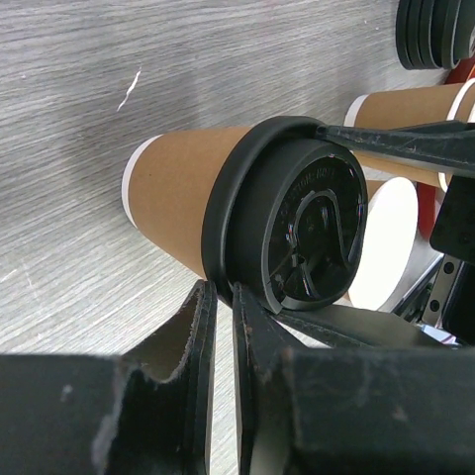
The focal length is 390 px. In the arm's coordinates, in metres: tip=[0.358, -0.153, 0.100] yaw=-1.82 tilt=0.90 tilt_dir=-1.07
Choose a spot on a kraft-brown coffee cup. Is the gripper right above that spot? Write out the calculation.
Kraft-brown coffee cup: at (175, 193)
Spot straight below the gripper: (174, 265)
Gap right in the image ≈ 0.000 m
Gap up in the image ≈ 0.032 m
Image right, in the arm's axes = (cos(yaw), sin(yaw)) = (cos(-1.82), sin(-1.82)) = (-0.247, -0.969)
Image up, in the arm's axes = (-sin(yaw), cos(yaw)) = (0.969, -0.247)
Move = gap right × image right + gap up × image up = 0.000 × (-0.247, -0.969) + 0.032 × (0.969, -0.247) = (0.031, -0.008) m
Goal = tip + move = (0.358, -0.153) + (0.031, -0.008) = (0.389, -0.161) m
Distance to move = √(0.031² + (-0.008)²) = 0.032 m
Lined up (within 0.02 m)? 0.032 ≥ 0.02, so no
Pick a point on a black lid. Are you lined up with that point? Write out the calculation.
Black lid: at (294, 228)
Spot straight below the gripper: (174, 265)
Gap right in the image ≈ 0.025 m
Gap up in the image ≈ 0.022 m
Image right, in the arm's axes = (cos(yaw), sin(yaw)) = (cos(-1.82), sin(-1.82)) = (-0.247, -0.969)
Image up, in the arm's axes = (-sin(yaw), cos(yaw)) = (0.969, -0.247)
Move = gap right × image right + gap up × image up = 0.025 × (-0.247, -0.969) + 0.022 × (0.969, -0.247) = (0.015, -0.030) m
Goal = tip + move = (0.358, -0.153) + (0.015, -0.030) = (0.373, -0.183) m
Distance to move = √(0.015² + (-0.030)²) = 0.034 m
Lined up (within 0.02 m)? 0.034 ≥ 0.02, so no
